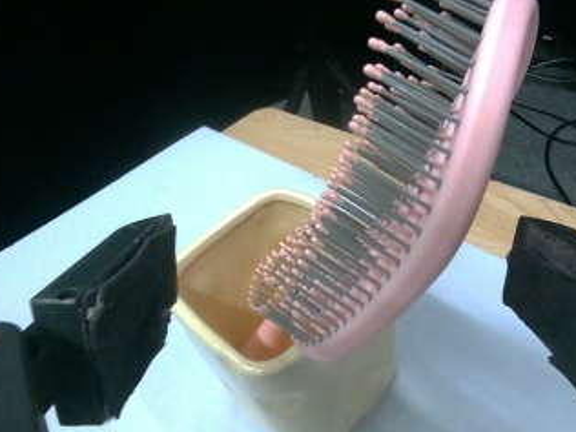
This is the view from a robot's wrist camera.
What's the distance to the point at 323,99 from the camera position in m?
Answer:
About 1.412 metres.
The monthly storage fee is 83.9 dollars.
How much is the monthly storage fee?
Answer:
The monthly storage fee is 83.9 dollars.
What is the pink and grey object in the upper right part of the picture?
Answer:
A hairbrush
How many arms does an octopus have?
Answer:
Eight
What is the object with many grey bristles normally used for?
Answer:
It is used for brushing and detangling hair.
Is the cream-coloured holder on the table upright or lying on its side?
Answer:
Upright
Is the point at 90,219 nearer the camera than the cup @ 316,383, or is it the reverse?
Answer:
That would be the cup @ 316,383.
